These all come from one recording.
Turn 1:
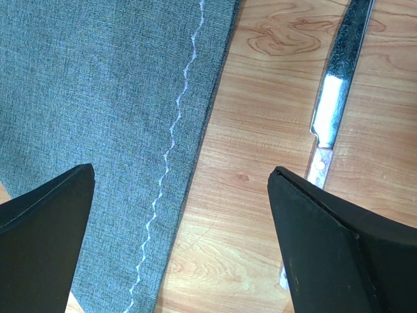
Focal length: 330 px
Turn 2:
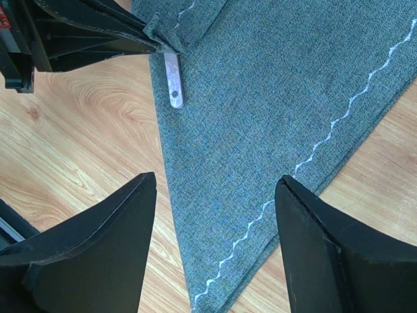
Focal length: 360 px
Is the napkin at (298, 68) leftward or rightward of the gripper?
Right

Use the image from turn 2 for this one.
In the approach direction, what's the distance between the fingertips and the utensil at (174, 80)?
Approx. 16.4 centimeters

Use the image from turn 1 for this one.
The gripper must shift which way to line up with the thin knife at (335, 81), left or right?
Right

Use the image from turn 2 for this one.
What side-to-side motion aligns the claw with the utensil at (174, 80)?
Left by 3.6 centimeters

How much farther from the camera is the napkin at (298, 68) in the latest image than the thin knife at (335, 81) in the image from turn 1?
6.9 centimeters

